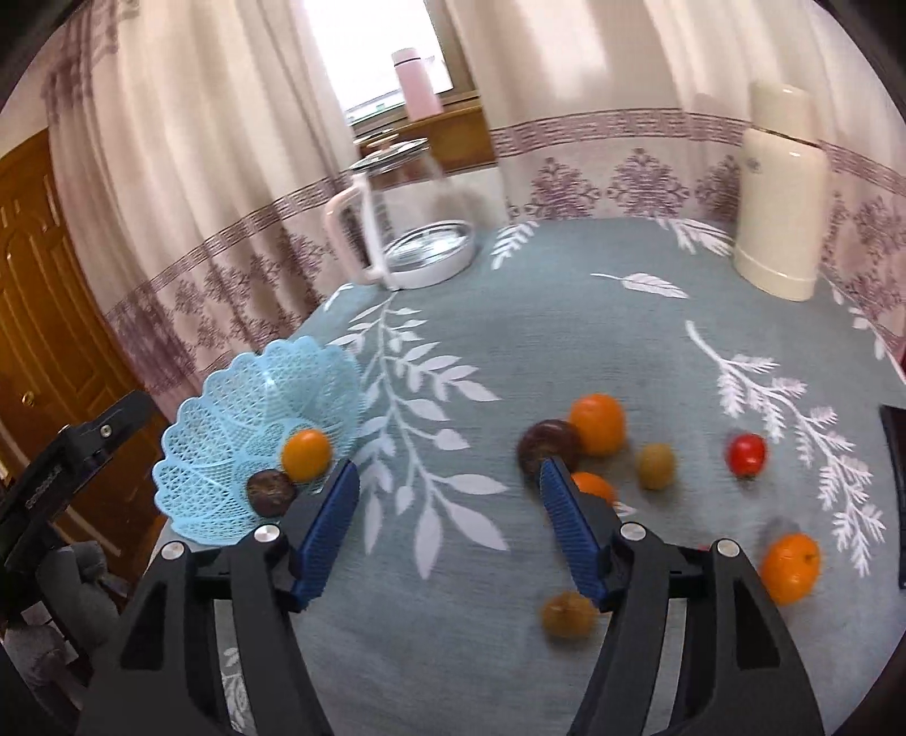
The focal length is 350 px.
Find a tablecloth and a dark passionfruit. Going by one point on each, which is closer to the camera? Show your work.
Tablecloth: at (567, 317), depth ~ 32.2 cm
Dark passionfruit: at (548, 448), depth ~ 19.9 cm
Compare the depths: 19.9 < 32.2
Closer to the camera: dark passionfruit
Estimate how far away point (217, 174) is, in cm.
57.5
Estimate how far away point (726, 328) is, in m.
0.24
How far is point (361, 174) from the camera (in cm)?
37.4
